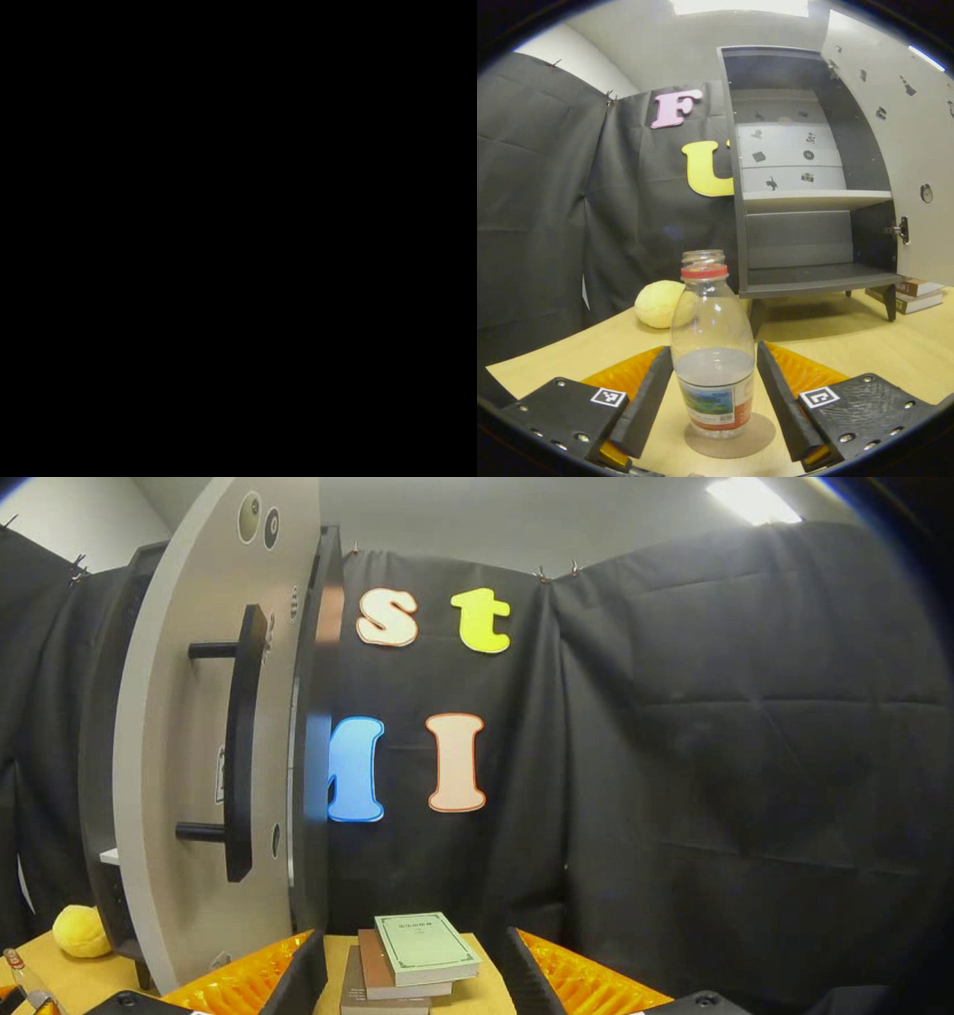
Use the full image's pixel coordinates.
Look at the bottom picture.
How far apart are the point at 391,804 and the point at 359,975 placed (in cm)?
47.1

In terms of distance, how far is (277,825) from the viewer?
32.9 centimetres

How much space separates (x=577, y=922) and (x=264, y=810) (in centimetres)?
82.2

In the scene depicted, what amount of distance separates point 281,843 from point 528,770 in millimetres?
755

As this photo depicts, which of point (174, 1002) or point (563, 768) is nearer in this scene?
point (174, 1002)

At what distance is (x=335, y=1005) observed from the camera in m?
0.44

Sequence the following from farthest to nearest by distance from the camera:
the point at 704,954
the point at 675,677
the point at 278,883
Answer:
the point at 675,677, the point at 704,954, the point at 278,883

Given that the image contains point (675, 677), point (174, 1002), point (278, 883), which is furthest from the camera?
point (675, 677)

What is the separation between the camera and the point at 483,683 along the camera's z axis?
1.03 meters

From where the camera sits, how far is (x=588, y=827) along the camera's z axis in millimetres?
871

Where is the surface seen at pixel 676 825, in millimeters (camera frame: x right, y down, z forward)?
(433, 174, 682)

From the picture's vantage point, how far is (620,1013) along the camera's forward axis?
7.3cm

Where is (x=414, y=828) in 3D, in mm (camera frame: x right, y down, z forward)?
(-154, 239, 896)

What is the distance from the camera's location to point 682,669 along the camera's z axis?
2.374ft

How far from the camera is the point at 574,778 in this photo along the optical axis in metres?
0.94

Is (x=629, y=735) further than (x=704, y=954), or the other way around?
(x=629, y=735)

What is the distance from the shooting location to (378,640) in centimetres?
92.4

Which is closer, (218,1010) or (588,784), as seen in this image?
(218,1010)

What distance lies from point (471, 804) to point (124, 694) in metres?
0.92

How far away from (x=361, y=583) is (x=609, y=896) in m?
1.15

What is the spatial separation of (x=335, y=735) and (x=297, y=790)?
0.47m

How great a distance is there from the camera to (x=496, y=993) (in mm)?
543

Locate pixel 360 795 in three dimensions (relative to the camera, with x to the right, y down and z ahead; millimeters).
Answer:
(-278, 133, 833)
